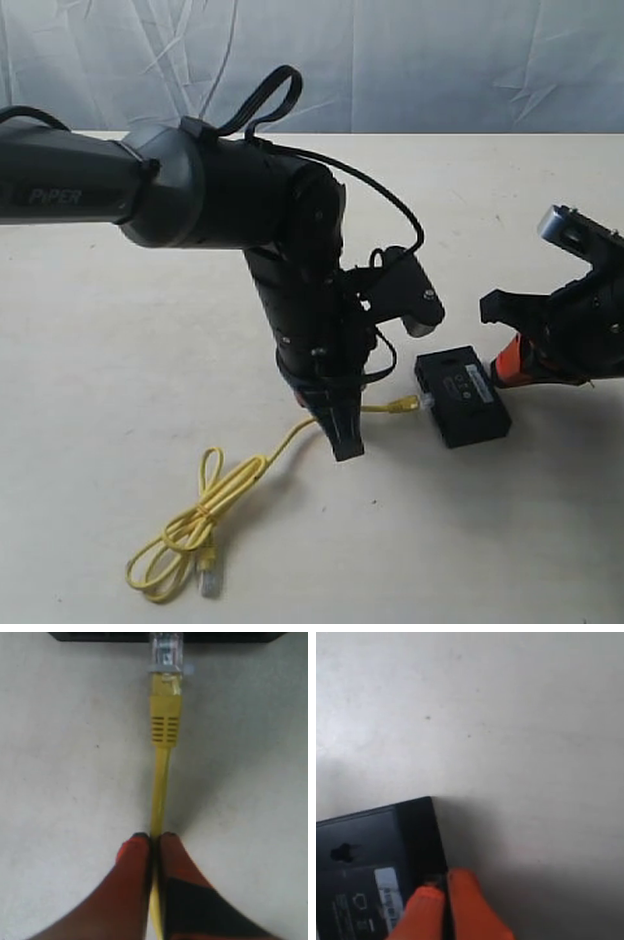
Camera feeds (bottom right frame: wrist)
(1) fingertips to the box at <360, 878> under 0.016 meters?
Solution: no
